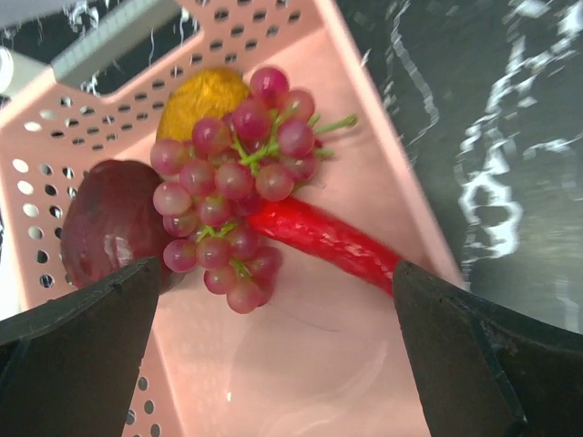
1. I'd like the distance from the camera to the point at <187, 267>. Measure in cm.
20.8cm.
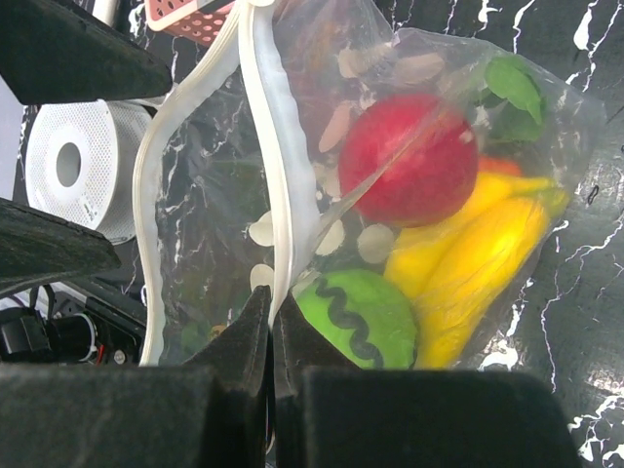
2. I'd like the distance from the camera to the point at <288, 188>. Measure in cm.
11.6cm.
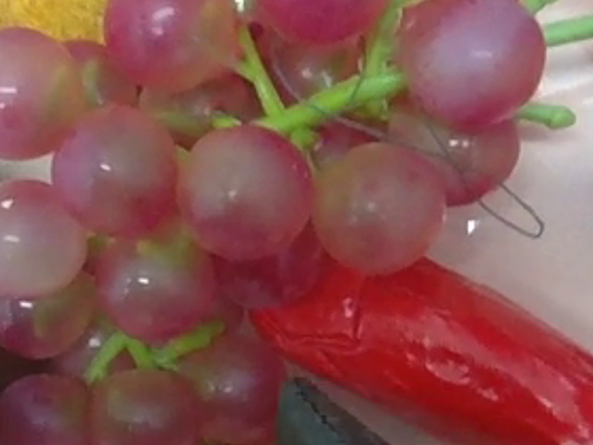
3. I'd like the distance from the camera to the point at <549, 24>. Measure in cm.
16.5cm.
